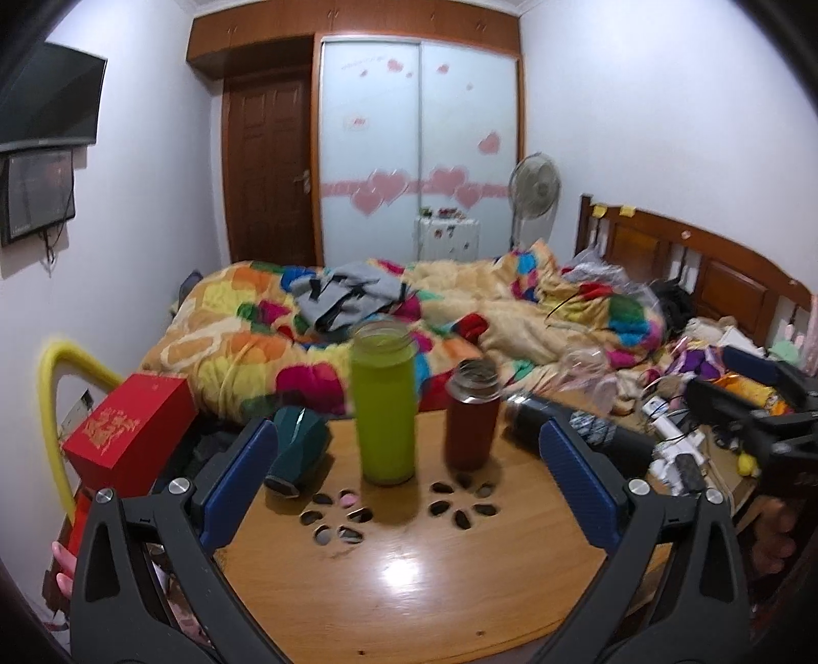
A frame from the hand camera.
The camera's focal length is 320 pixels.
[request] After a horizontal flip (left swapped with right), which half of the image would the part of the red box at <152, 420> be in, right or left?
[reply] right
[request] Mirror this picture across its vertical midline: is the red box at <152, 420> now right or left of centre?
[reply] right
